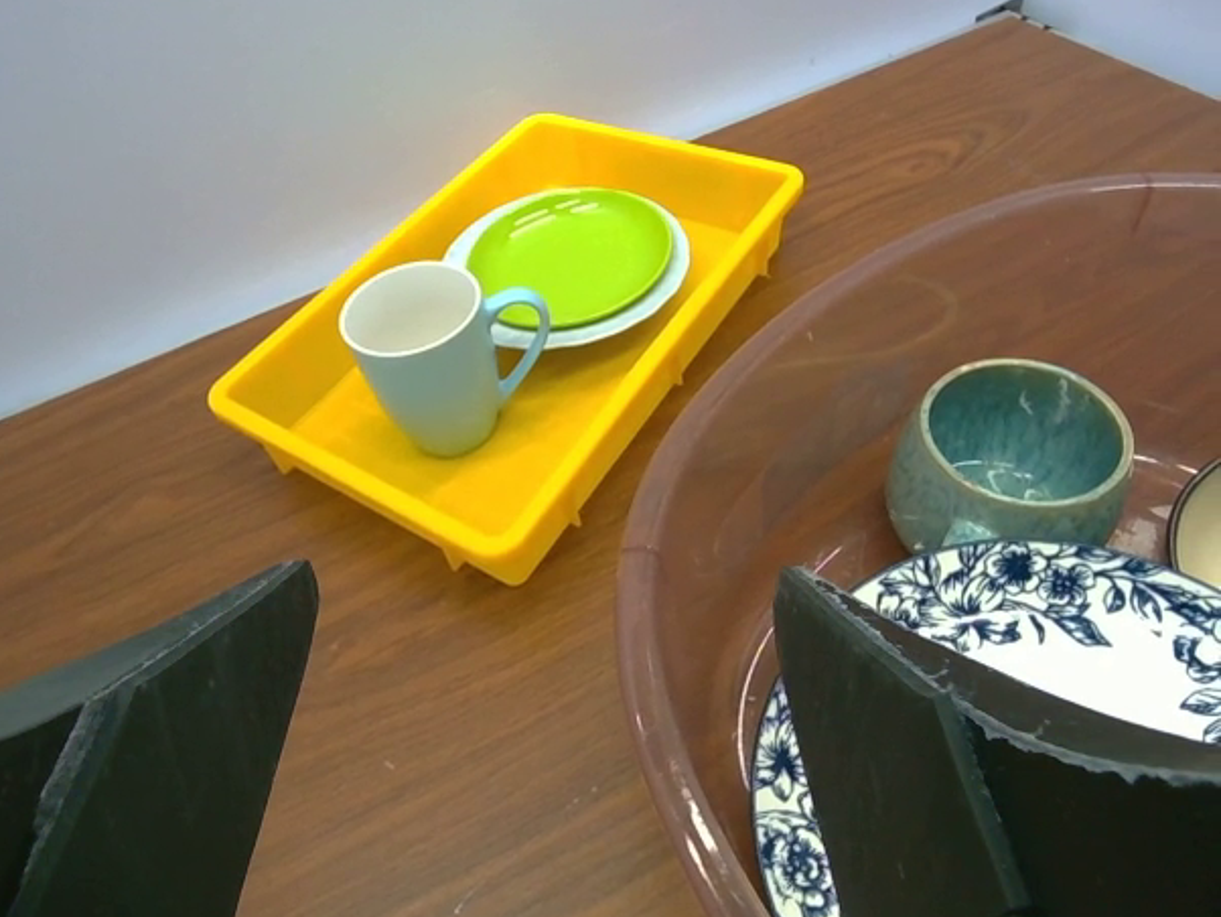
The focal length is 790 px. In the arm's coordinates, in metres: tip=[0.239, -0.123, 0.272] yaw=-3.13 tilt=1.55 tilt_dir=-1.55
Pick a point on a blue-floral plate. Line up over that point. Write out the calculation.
Blue-floral plate: at (1106, 629)
Spot straight below the gripper: (648, 890)
Offset right in the picture ~ 0.193 m
Offset up in the picture ~ 0.071 m
Picture right, in the arm's axes = (cos(yaw), sin(yaw)) = (cos(-3.13), sin(-3.13)) = (-1.000, -0.012)
Picture up, in the arm's axes = (-sin(yaw), cos(yaw)) = (0.012, -1.000)
Move = offset right * picture right + offset up * picture up = 0.193 * (-1.000, -0.012) + 0.071 * (0.012, -1.000) = (-0.192, -0.073) m
New position = tip + move = (0.239, -0.123) + (-0.192, -0.073) = (0.047, -0.196) m
Length of the move = sqrt((-0.192)**2 + (-0.073)**2) = 0.205 m
Already lined up (within 0.02 m)? 0.205 >= 0.02, so no
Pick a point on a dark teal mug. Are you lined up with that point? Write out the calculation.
Dark teal mug: at (1015, 449)
Spot straight below the gripper: (648, 890)
Offset right in the picture ~ 0.212 m
Offset up in the picture ~ 0.201 m
Picture right, in the arm's axes = (cos(yaw), sin(yaw)) = (cos(-3.13), sin(-3.13)) = (-1.000, -0.012)
Picture up, in the arm's axes = (-sin(yaw), cos(yaw)) = (0.012, -1.000)
Move = offset right * picture right + offset up * picture up = 0.212 * (-1.000, -0.012) + 0.201 * (0.012, -1.000) = (-0.210, -0.204) m
New position = tip + move = (0.239, -0.123) + (-0.210, -0.204) = (0.029, -0.327) m
Length of the move = sqrt((-0.210)**2 + (-0.204)**2) = 0.293 m
Lined up (within 0.02 m)? 0.293 >= 0.02, so no
